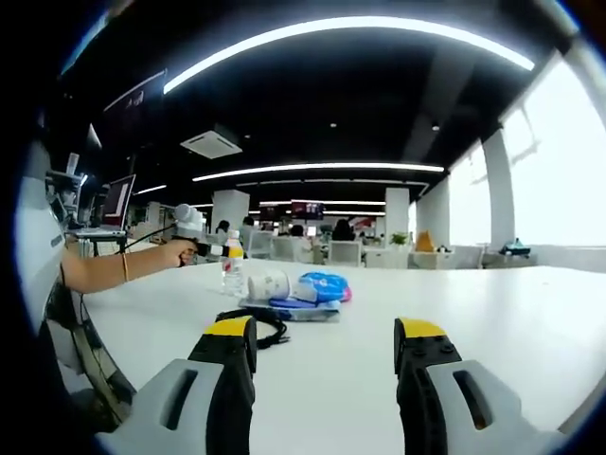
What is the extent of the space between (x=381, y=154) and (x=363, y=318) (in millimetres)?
4667

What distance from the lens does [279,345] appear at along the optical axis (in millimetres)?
275

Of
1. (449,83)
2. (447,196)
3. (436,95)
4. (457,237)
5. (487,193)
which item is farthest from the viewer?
(447,196)

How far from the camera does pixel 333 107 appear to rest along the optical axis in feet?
9.42

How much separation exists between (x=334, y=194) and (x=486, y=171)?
407.4 centimetres

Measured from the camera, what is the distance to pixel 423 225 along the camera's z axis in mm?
5570

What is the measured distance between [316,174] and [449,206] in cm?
380.8

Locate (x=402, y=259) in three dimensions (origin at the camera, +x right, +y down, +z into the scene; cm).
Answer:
(164.4, 56.5, 365.3)

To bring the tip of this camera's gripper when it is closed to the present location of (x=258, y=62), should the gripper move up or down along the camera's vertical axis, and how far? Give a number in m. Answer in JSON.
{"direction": "up", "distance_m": 2.201}

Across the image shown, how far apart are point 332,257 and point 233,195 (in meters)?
3.83

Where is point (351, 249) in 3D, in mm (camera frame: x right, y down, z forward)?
(517, 303, 3084)

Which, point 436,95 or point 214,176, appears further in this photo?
point 214,176

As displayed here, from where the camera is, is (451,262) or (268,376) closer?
(268,376)

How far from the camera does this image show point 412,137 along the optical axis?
138.02 inches

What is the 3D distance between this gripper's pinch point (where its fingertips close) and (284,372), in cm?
15.6

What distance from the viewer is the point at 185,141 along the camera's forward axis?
321.1 centimetres

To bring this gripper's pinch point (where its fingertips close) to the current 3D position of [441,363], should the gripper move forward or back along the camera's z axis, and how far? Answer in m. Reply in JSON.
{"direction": "back", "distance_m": 0.073}

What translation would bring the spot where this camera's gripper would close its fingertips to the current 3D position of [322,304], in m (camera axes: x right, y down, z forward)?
(-0.002, 0.116, 0.315)

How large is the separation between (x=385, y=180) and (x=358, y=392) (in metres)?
5.87

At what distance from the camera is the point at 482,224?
303.4cm

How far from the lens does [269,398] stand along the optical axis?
5.94 inches

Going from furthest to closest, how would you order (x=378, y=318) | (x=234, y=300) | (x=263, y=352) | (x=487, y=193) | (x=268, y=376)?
(x=487, y=193), (x=234, y=300), (x=378, y=318), (x=263, y=352), (x=268, y=376)

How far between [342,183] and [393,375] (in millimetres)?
5753

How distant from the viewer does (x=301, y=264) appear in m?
1.30

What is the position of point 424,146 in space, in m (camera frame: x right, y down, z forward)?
(2.362, -1.863, 3.750)

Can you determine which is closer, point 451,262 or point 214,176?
point 451,262

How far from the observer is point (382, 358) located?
0.24 meters
